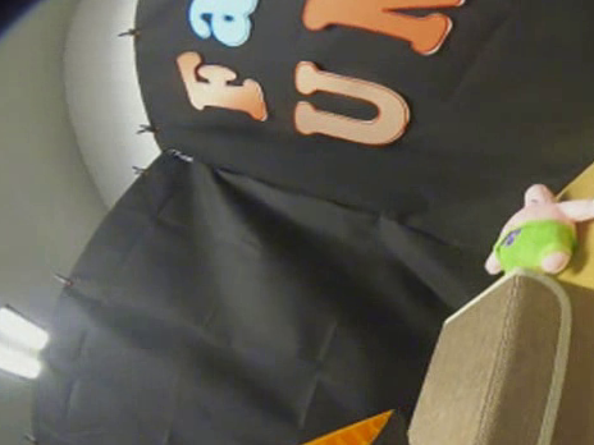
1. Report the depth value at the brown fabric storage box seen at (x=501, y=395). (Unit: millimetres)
220
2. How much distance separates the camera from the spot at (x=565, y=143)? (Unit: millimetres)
723
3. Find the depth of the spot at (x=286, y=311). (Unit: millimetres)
1177
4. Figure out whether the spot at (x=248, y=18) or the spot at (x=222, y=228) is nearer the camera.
spot at (x=248, y=18)
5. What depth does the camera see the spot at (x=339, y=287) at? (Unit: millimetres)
1204
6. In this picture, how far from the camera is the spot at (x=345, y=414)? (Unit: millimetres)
1017
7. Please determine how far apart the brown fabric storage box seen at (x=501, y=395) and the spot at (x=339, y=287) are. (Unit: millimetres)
988
